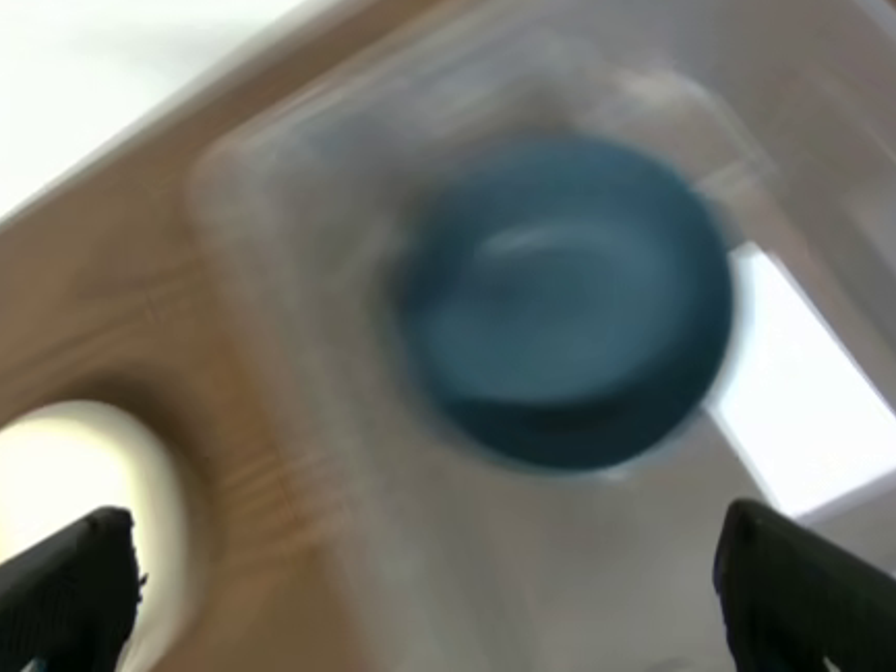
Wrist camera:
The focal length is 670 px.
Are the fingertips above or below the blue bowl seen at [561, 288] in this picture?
below
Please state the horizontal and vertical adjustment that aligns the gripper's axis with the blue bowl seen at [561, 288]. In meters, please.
0.078 m to the right, then 0.077 m down
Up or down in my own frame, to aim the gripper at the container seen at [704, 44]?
up
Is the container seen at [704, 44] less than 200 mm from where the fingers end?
no
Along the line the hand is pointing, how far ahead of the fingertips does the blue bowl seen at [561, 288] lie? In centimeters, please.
24.7 cm
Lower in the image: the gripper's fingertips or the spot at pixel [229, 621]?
the spot at pixel [229, 621]
